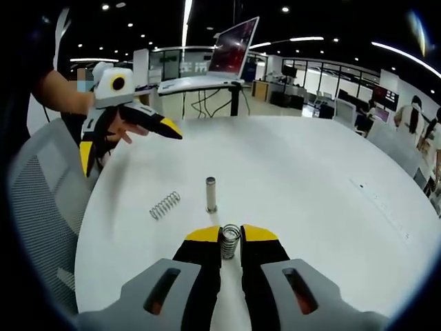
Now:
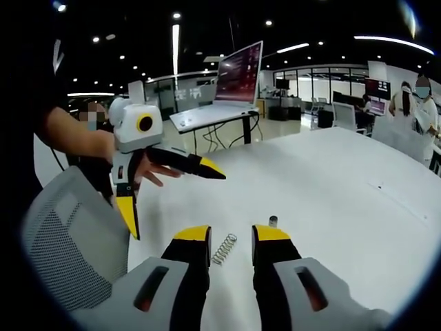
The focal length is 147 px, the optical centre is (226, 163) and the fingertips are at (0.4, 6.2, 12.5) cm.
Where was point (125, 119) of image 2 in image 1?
[101, 79]
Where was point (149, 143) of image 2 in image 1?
[120, 102]
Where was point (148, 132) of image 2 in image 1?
[120, 91]
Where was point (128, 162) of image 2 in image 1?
[99, 116]
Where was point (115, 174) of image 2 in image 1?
[86, 124]
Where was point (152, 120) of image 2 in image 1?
[124, 80]
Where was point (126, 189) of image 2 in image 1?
[90, 136]
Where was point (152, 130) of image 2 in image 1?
[124, 90]
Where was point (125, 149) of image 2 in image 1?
[99, 105]
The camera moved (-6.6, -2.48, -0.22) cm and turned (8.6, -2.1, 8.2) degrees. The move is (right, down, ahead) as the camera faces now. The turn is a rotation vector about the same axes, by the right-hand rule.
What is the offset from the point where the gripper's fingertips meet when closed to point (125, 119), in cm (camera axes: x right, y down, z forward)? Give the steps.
In image 1: (101, 79)
Lens distortion: too large to triangulate
Depth ~ 16.1 cm
Right of the camera ~ -14.0 cm
Down from the camera ~ -6.0 cm
From the fingertips = (right, down, depth) - fingertips = (-14.0, -6.0, 16.1) - (0.4, 6.2, 12.5) = (-14.4, -12.2, 3.6) cm
If I closed now, would that point be between the fingertips? no
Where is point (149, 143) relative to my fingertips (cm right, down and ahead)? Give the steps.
In image 1: (120, 102)
Lens distortion: too large to triangulate
Depth ~ 20.2 cm
Right of the camera ~ -11.8 cm
Down from the camera ~ -3.0 cm
From the fingertips = (right, down, depth) - fingertips = (-11.8, -3.0, 20.2) - (0.4, 6.2, 12.5) = (-12.2, -9.2, 7.7) cm
If I closed now, would that point be between the fingertips? no
